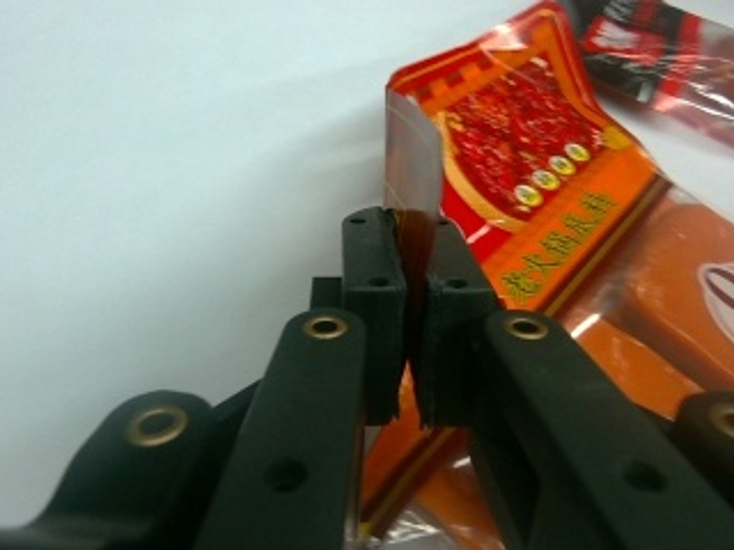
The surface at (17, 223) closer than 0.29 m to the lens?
Yes.
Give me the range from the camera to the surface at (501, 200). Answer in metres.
0.154 m.
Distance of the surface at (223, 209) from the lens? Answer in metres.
0.145 m.
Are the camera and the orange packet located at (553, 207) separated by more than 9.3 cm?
Yes.
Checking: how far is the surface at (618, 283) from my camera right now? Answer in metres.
0.141 m.
